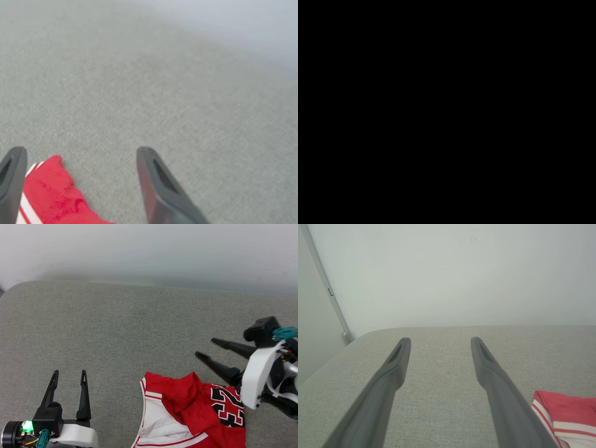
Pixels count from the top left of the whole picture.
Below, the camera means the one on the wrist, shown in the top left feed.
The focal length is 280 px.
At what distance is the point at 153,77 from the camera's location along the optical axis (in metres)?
0.379

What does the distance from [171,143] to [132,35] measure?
0.723 ft

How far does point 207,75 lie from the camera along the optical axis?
0.390 metres

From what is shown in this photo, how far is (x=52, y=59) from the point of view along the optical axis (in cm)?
39.7

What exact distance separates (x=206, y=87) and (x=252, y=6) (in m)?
0.284

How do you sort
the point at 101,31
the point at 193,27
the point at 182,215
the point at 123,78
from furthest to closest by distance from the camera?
1. the point at 193,27
2. the point at 101,31
3. the point at 123,78
4. the point at 182,215

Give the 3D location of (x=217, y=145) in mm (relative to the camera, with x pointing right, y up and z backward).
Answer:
(68, -35, -306)

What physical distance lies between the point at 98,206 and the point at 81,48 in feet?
0.850

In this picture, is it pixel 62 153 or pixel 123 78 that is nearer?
pixel 62 153

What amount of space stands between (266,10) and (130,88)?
13.25 inches

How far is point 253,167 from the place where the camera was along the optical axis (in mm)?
291

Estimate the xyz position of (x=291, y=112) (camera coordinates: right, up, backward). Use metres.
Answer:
(0.154, -0.002, -0.354)

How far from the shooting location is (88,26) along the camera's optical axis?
467 millimetres

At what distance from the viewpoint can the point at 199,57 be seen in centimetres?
42.2

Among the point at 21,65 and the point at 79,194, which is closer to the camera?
the point at 79,194

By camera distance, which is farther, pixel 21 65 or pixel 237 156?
pixel 21 65

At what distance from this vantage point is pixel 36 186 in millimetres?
242

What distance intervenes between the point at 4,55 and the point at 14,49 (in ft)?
0.063

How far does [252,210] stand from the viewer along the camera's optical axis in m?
0.259

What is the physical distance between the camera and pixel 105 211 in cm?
24.5

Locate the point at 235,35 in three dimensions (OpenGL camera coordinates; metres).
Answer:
(0.166, 0.151, -0.630)

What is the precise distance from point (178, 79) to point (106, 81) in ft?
0.300

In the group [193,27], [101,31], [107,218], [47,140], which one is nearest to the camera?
[107,218]
